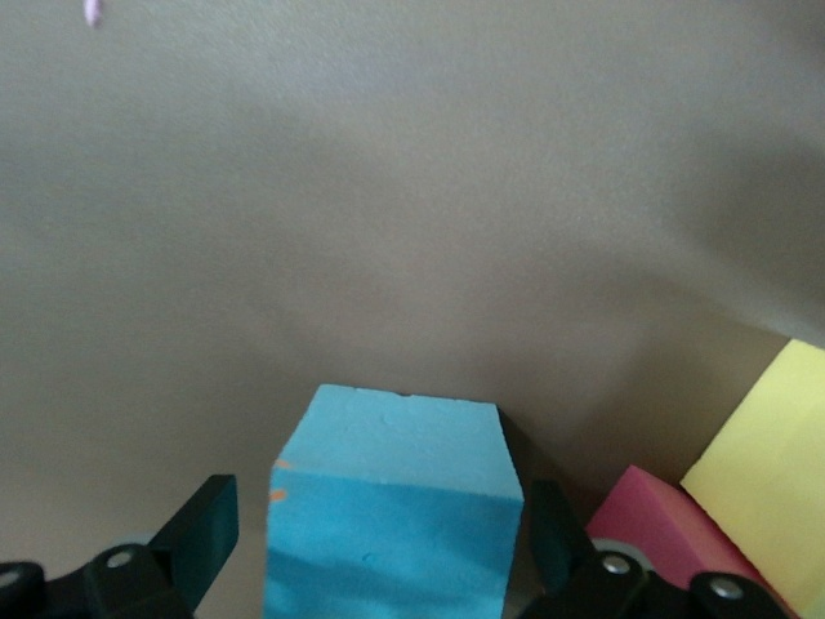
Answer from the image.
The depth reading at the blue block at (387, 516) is 0.121 metres.
